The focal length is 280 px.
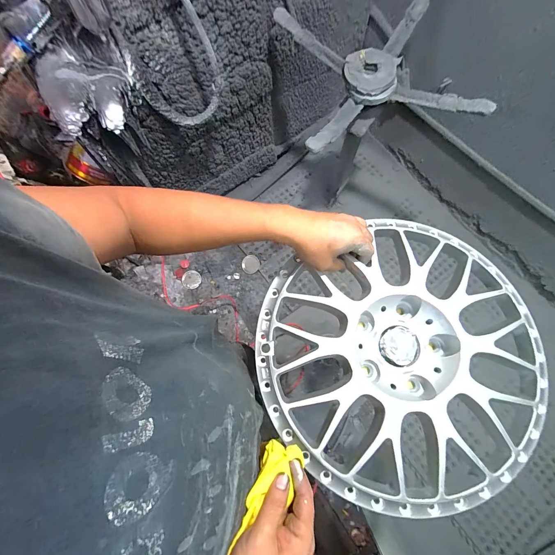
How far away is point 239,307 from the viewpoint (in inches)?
56.27

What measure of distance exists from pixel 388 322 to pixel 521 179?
52.56 inches

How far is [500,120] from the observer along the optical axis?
1.193m

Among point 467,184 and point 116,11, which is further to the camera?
point 467,184

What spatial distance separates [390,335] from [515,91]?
1391 millimetres

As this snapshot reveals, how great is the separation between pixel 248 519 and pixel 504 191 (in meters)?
1.646

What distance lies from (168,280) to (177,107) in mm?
830

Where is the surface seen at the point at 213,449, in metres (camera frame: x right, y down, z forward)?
(-0.063, 0.169, 0.275)

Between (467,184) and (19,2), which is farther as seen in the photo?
(467,184)

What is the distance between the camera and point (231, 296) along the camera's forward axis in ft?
4.739

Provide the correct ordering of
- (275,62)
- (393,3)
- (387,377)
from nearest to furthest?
(387,377), (275,62), (393,3)

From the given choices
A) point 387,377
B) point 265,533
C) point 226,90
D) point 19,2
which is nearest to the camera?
point 265,533

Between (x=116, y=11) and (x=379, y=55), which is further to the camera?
(x=379, y=55)

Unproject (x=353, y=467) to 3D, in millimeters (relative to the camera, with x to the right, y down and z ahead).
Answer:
(96, 240, 354)

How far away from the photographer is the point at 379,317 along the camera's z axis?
418mm

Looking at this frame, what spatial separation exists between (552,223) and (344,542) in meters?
1.629

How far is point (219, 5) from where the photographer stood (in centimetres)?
81.4

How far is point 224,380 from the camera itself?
35.2 centimetres

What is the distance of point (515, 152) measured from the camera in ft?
4.007

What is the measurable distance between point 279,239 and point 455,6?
1473mm

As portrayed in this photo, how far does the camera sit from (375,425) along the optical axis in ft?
1.183

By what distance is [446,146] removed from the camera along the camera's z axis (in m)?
1.403

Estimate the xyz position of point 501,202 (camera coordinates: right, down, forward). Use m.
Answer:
(1.085, -0.362, 1.359)
